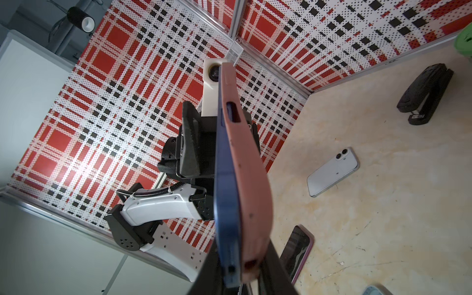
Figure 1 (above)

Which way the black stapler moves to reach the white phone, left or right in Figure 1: left.
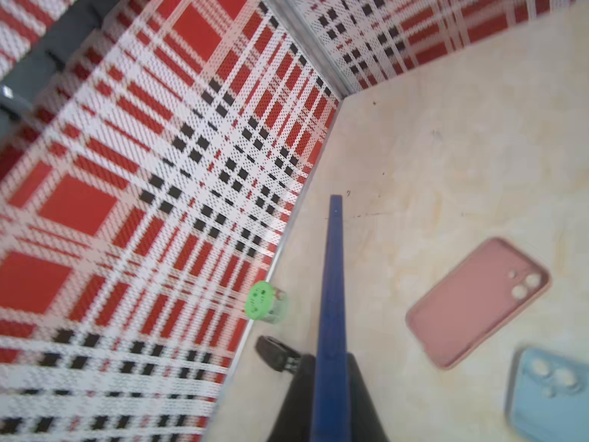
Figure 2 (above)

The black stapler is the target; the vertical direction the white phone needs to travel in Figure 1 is up.
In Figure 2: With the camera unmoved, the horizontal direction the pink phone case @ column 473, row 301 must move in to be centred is left.
